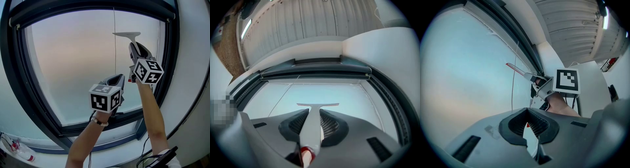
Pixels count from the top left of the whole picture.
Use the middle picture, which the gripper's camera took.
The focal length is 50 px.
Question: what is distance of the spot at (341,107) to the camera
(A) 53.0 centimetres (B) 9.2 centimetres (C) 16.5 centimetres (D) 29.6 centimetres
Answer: (C) 16.5 centimetres

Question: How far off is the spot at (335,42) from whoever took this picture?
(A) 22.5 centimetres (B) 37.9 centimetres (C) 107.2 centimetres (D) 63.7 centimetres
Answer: (D) 63.7 centimetres

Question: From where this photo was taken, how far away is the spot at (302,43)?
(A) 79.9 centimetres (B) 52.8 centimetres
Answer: (A) 79.9 centimetres

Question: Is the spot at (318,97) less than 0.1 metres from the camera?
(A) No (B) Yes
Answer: (A) No

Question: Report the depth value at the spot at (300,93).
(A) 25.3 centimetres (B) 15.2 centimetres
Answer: (A) 25.3 centimetres

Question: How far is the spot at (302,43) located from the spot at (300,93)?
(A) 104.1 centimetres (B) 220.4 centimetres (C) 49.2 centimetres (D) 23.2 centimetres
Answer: (A) 104.1 centimetres

